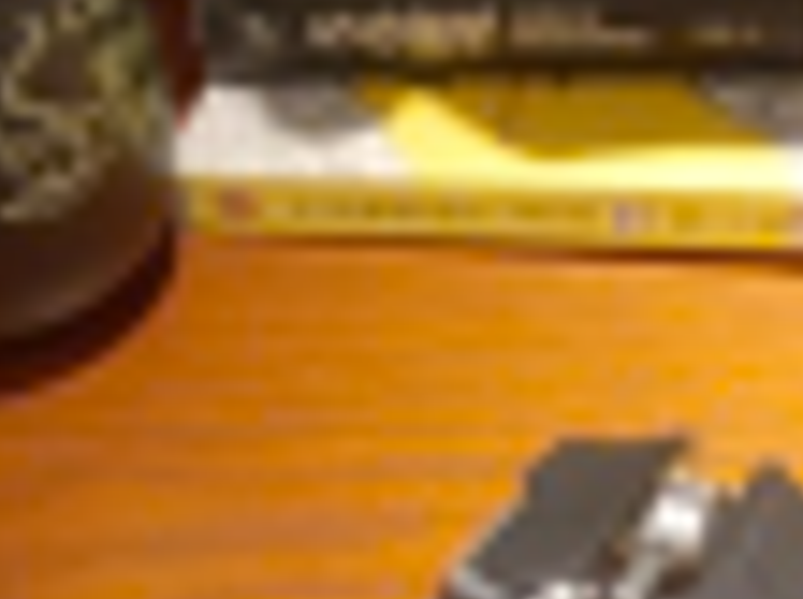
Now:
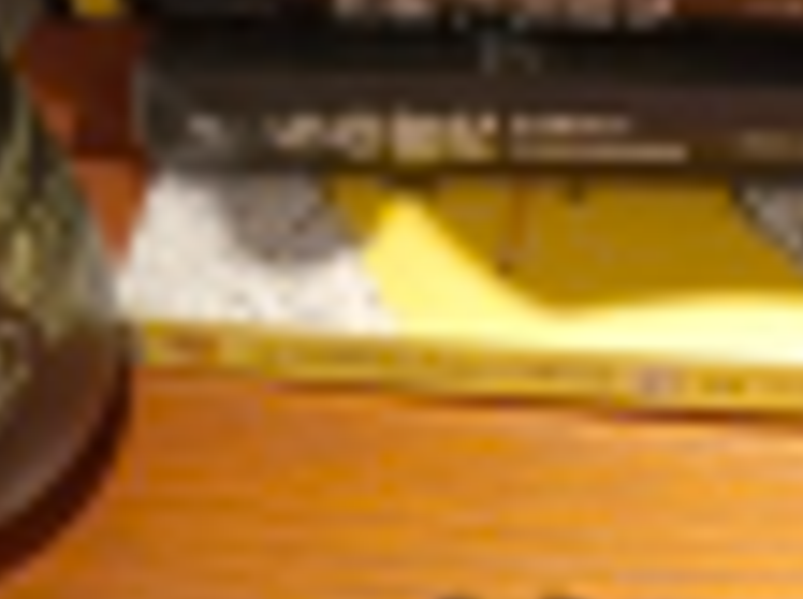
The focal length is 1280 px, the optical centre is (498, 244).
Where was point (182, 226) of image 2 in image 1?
[230, 112]
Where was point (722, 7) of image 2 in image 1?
out of view
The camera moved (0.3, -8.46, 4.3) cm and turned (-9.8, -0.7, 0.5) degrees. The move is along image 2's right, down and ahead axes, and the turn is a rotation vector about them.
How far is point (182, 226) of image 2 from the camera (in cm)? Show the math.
Same point in image 1: (230, 112)
Lens distortion: small
Without the rotation = (230, 112) rotated by (9.8, 0.7, -0.5) degrees = (236, -112)
Shift in y = -112 - 226 = -338 px
Pixels from centre = -112 - 244 = -356 px
Depth = (focal length * move down - pixels from centre * move ahead) / shift = (1280 * (-8.46) - (-356) * 4.3) / (-338) = (-10828.8 - (-1530.8)) / (-338) = -9298 / (-338) = 27.5 cm
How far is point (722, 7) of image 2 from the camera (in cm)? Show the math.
Same point in image 1: out of view, so can't triangulate
Estimated depth ≈ 24.8 cm
